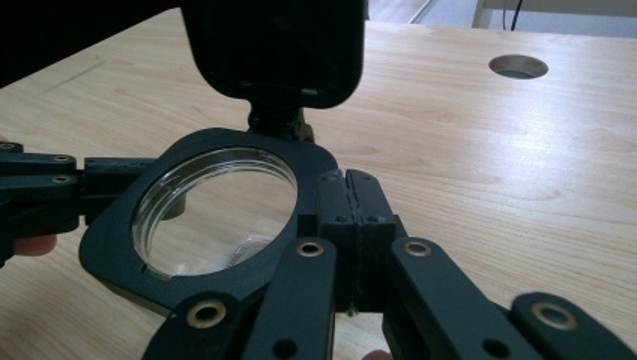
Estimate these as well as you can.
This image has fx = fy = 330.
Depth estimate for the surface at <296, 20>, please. Around 11.1 centimeters
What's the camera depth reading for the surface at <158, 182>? Around 10.7 centimeters
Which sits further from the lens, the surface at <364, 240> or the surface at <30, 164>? The surface at <30, 164>
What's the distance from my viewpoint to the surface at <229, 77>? Around 13.1 centimeters
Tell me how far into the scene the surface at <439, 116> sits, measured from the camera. Around 26.4 centimeters
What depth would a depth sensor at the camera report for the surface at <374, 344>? Around 14.8 centimeters
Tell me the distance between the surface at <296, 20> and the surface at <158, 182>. Around 7.1 centimeters
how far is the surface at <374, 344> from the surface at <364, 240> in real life Around 9.5 centimeters
